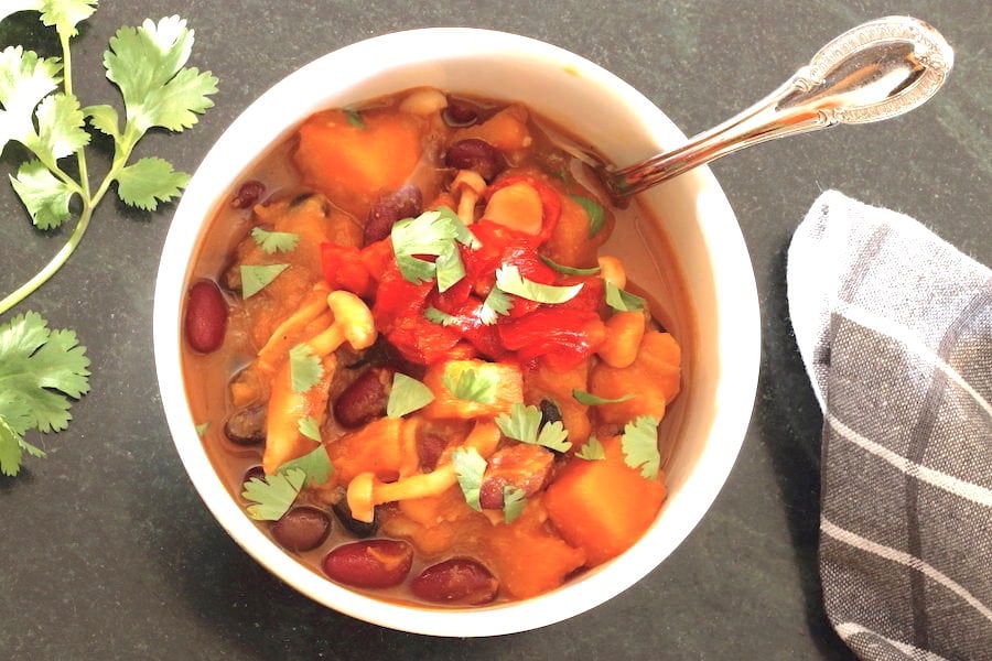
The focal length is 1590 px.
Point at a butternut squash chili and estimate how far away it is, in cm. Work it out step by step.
Position in the image: (431, 357)
Endpoints: (308, 119), (550, 586)
Size in the image = sqrt((550 - 308)^2 + (586 - 119)^2) = 526 px
True size: about 11.5 cm
Depth = focal length * true size / size in the image = 1590 * 11.5 / 526 = 34.8 cm
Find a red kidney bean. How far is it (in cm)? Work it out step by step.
Position in the image: (456, 583)
Endpoints: (410, 583), (498, 583)
Size in the image = 498 - 410 = 88 px
True size: about 1.9 cm
Depth = focal length * true size / size in the image = 1590 * 1.9 / 88 = 34.3 cm
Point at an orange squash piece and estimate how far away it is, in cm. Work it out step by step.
Position in the image: (358, 154)
Endpoints: (297, 164), (420, 144)
Size in the image = sqrt((420 - 297)^2 + (164 - 144)^2) = 125 px
True size: about 2.8 cm
Depth = focal length * true size / size in the image = 1590 * 2.8 / 125 = 35.6 cm
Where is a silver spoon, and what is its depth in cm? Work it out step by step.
Position in the image: (816, 99)
Endpoints: (607, 188), (945, 43)
Size in the image = sqrt((945 - 607)^2 + (188 - 43)^2) = 368 px
True size: about 7.7 cm
Depth = focal length * true size / size in the image = 1590 * 7.7 / 368 = 33.3 cm
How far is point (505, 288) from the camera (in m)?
0.34
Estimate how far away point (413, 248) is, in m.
0.33
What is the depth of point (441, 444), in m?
0.34
